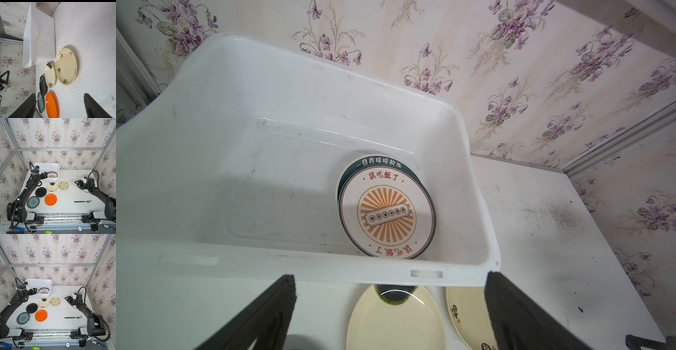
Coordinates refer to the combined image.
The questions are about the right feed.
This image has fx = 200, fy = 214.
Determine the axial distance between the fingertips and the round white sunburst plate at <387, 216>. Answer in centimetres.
21.8 cm
